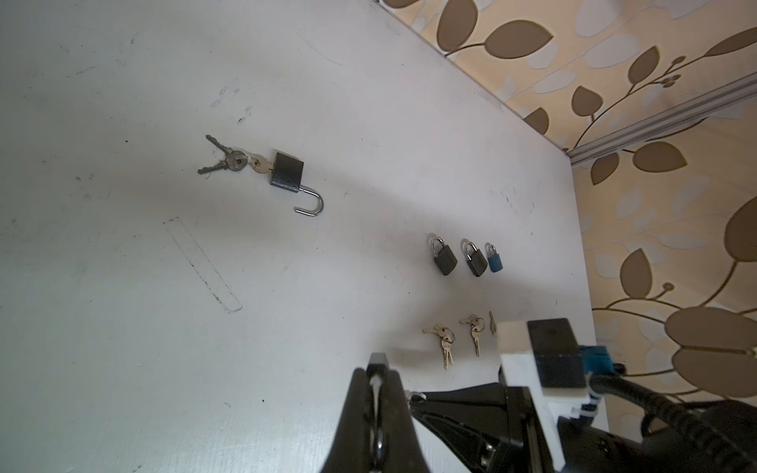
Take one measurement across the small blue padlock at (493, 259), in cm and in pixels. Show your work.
Actual size ≈ 4.7 cm
Edges: (488, 243), (497, 271)
Apparent size = √((497 − 488)² + (271 − 243)²) = 29 px
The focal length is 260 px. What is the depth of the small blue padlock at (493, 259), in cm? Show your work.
Distance from the camera = focal length × actual size ÷ apparent size = 260 × 4.7 ÷ 29 = 42.1 cm
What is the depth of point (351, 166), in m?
0.330
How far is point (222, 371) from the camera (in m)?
0.219
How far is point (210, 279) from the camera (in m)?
0.227
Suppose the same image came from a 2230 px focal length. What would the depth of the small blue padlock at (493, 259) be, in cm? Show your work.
Distance from the camera = focal length × actual size ÷ apparent size = 2230 × 4.7 ÷ 29 = 361.4 cm
